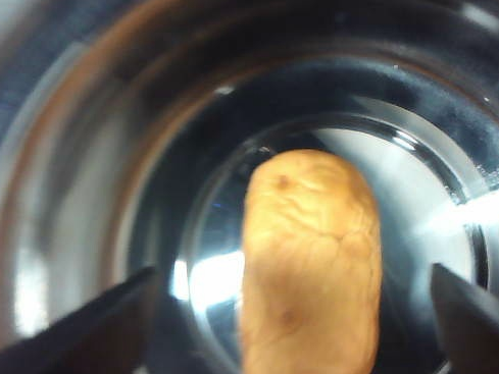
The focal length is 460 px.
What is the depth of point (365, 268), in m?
0.147
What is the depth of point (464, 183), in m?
0.197
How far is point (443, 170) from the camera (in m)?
0.202
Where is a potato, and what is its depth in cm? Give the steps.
Position in the image: (311, 239)
Edge pixels: (243, 277), (379, 283)
Span in the image = √((379 - 243)² + (283 - 277)²) = 136 px
Actual span ≈ 4.5 cm
Depth = focal length · actual span / span in the image = 460 · 4.5 / 136 = 15.2 cm
